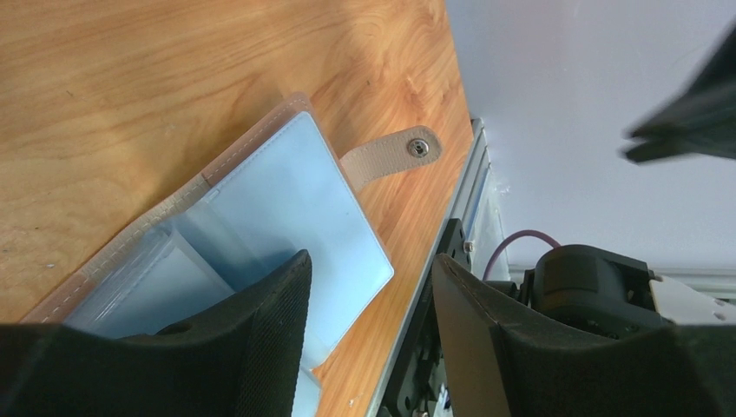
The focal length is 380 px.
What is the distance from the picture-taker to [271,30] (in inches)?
6.52

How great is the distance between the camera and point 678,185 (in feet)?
1.61

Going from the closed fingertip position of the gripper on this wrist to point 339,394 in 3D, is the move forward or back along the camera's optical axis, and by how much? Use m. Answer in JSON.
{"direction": "forward", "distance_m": 0.049}

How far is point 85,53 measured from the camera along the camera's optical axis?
0.10 meters

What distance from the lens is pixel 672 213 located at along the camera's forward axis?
516mm

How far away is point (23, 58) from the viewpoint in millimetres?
90

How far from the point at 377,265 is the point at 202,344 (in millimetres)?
137

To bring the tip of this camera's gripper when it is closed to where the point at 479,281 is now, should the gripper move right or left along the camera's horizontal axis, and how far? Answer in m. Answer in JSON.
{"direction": "right", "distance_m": 0.031}

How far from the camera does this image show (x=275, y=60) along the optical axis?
0.548ft

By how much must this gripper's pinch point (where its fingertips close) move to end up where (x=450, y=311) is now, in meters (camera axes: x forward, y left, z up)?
(-0.035, -0.024, -0.012)

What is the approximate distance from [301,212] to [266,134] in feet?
0.11

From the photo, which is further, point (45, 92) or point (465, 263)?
point (465, 263)

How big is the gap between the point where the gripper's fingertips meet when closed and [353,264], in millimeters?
30

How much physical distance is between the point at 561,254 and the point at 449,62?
23.9 centimetres

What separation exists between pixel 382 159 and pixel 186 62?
0.307 ft

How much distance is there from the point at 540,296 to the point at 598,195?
0.37 meters

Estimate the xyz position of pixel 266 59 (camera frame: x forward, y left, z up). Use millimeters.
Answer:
(162, 47, 66)

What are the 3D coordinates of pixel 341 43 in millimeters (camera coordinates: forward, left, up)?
(216, 19, 97)

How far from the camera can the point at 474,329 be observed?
0.288 ft

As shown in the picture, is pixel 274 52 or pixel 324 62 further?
pixel 324 62

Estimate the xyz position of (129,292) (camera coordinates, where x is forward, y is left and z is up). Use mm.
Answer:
(96, 63, -21)

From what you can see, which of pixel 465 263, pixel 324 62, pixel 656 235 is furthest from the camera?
pixel 656 235

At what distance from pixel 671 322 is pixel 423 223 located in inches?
6.90

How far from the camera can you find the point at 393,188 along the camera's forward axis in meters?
0.27

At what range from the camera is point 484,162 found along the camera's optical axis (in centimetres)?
54.1

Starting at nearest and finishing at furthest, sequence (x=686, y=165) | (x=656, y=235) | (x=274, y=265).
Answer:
(x=274, y=265)
(x=686, y=165)
(x=656, y=235)

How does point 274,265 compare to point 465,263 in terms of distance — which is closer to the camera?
point 274,265
